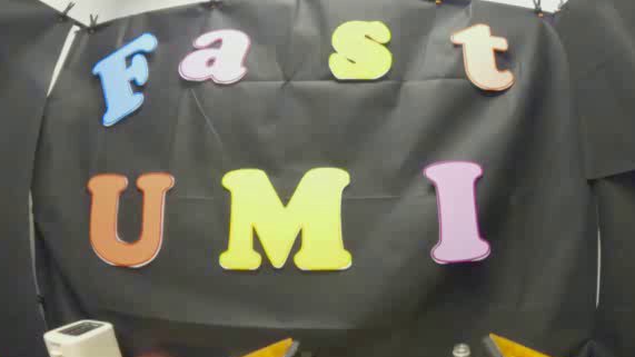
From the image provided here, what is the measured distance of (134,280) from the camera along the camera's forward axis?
0.88 metres

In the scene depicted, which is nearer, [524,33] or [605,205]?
[605,205]

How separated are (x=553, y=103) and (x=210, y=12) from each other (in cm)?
120.0

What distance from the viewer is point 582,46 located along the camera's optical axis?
839 mm

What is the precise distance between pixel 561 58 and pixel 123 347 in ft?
5.64

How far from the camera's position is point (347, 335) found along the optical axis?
0.83 metres

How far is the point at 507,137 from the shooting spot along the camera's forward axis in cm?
89.8

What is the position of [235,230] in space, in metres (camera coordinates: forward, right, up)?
(0.938, -0.224, -0.154)

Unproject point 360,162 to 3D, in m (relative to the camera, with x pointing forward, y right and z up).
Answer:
(0.956, 0.115, 0.048)

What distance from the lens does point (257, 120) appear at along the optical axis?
100.6 centimetres

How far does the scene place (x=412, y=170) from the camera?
931 mm

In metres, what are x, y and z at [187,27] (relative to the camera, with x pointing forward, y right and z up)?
(1.092, -0.476, 0.593)

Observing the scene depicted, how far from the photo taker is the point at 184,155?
993mm

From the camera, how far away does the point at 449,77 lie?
3.235 feet

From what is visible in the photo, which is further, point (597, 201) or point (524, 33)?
point (524, 33)

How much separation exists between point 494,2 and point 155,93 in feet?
3.98

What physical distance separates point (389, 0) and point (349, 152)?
649 millimetres

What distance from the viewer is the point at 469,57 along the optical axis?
990 millimetres

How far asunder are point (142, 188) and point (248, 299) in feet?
1.54

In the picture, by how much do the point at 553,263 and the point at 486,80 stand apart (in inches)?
25.31
